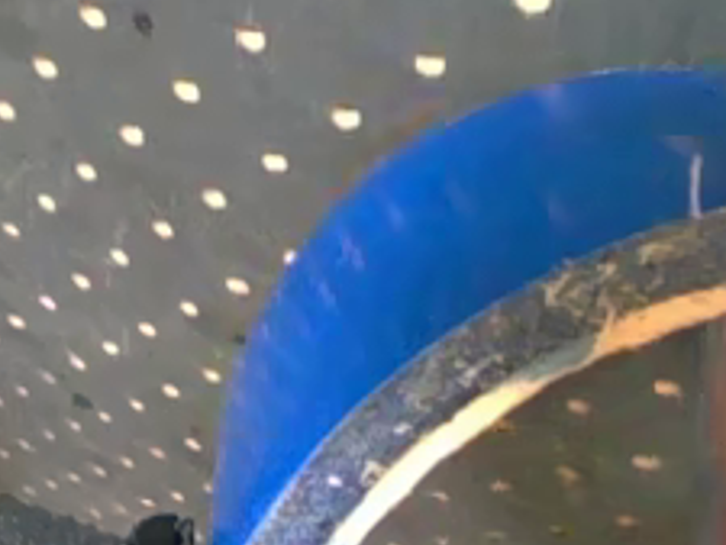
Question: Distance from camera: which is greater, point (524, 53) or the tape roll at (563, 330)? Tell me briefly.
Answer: Looks like point (524, 53).

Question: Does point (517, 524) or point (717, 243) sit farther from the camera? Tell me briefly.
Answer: Looks like point (517, 524).

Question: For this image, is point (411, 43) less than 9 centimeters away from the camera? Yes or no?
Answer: no

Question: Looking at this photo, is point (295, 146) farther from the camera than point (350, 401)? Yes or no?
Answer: yes

